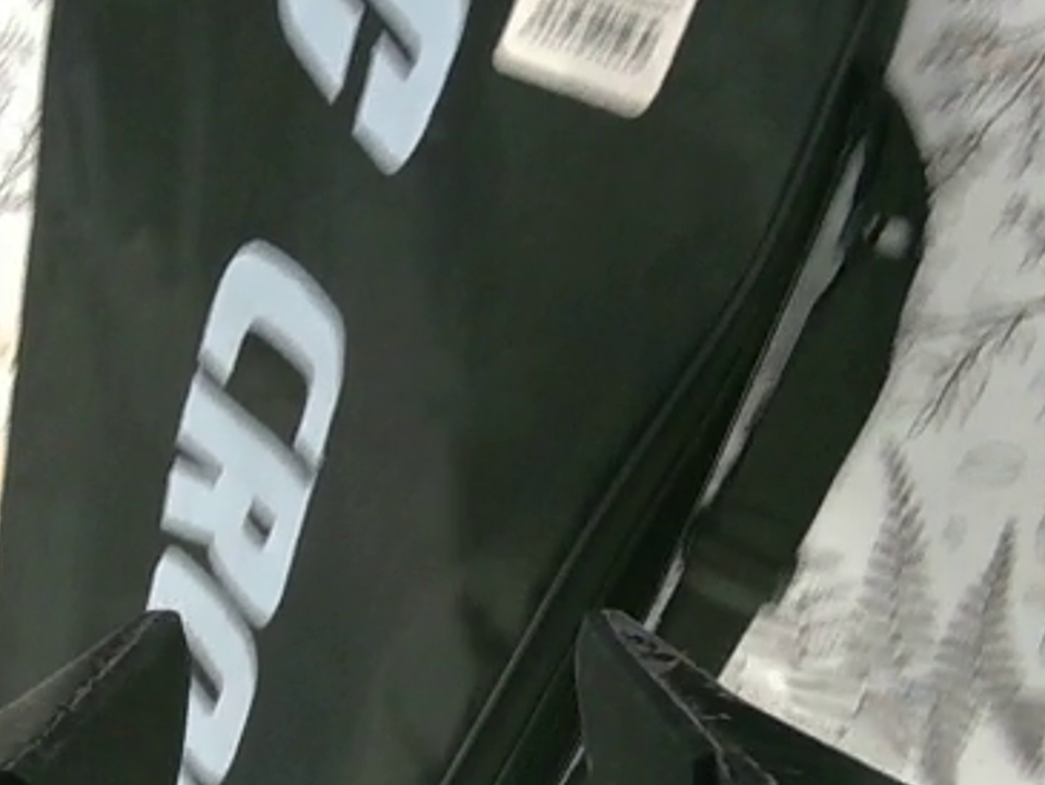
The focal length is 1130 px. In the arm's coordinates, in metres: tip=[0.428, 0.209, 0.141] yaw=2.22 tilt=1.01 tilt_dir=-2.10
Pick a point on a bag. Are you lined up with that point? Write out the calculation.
Bag: pixel (422, 282)
Spot straight below the gripper: (662, 593)
Gap right in the picture ≈ -0.043 m
Gap up in the picture ≈ 0.070 m
Picture right, in the arm's axes = (cos(yaw), sin(yaw)) = (cos(2.22), sin(2.22)) = (-0.605, 0.797)
Picture up, in the arm's axes = (-sin(yaw), cos(yaw)) = (-0.797, -0.605)
Move = gap right · picture right + gap up · picture up = -0.043 · (-0.605, 0.797) + 0.070 · (-0.797, -0.605) = (-0.030, -0.077) m
Target = tip + move = (0.428, 0.209) + (-0.030, -0.077) = (0.398, 0.132) m
Length of the move = √((-0.030)² + (-0.077)²) = 0.083 m
Lined up (within 0.02 m)? 0.083 ≥ 0.02, so no
